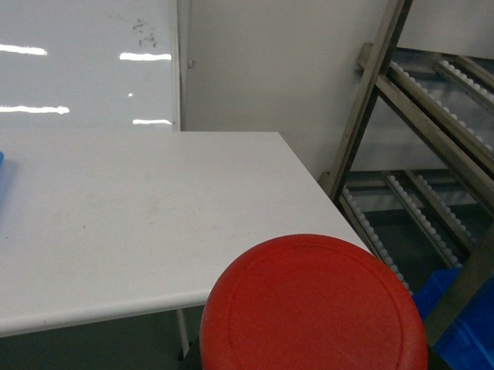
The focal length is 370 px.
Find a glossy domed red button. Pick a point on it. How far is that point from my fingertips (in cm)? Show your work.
Where the fingertips would meet: pixel (295, 287), depth ≈ 10.0 cm
Glossy domed red button: pixel (312, 329), depth ≈ 6.2 cm
Forward = object depth − fingertip depth = 6.2 − 10.0 = -3.8 cm
Right of the fingertips ≈ 0.0 cm
Down from the fingertips ≈ -0.1 cm
Straight-line distance = √(forward² + right² + down²) = √((-3.8)² + 0.0² + (-0.1)²) = 3.8 cm
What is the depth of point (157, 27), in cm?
81.6
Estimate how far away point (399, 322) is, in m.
0.064
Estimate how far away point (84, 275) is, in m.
0.495
